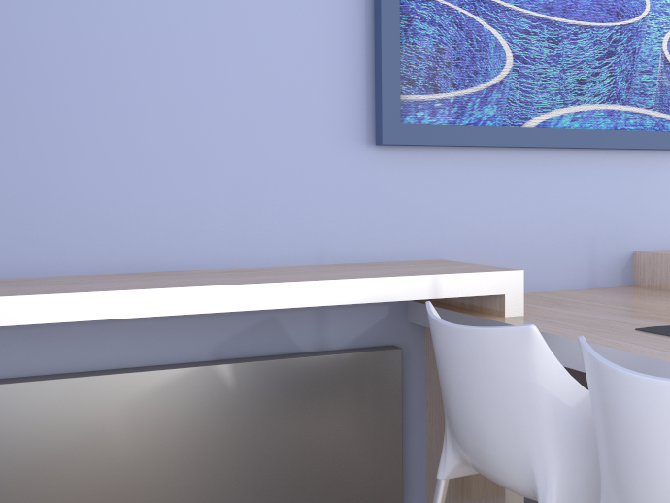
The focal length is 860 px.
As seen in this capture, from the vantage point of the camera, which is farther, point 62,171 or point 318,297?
point 62,171

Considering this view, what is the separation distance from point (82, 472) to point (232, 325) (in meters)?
0.55

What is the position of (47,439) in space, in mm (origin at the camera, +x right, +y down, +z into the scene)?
(-729, 476, 2220)

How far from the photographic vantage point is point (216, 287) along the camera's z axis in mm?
1969

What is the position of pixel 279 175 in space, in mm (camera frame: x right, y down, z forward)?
(-160, -220, 2489)

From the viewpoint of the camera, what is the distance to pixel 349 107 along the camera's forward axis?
101 inches

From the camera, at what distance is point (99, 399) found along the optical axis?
2261mm

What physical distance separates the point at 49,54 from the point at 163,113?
32 centimetres

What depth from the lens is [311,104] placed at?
8.25 feet

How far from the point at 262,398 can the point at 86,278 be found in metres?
0.59

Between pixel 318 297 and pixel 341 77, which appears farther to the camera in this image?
pixel 341 77

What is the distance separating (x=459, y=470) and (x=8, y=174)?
1.35 metres

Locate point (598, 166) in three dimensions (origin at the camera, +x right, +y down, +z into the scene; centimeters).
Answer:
(90, -29, 290)

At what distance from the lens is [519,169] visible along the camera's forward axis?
110 inches

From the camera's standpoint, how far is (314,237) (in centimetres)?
254

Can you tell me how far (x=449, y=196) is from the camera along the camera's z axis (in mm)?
2696

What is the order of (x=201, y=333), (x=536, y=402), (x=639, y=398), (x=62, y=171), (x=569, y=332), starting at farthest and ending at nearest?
1. (x=201, y=333)
2. (x=62, y=171)
3. (x=569, y=332)
4. (x=536, y=402)
5. (x=639, y=398)

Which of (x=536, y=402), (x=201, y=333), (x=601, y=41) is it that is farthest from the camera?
(x=601, y=41)

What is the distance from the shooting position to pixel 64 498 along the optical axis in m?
2.24

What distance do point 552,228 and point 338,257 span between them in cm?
77

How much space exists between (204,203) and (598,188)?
1.36m

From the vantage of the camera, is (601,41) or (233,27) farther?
(601,41)

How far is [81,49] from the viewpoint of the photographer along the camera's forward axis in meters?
2.28
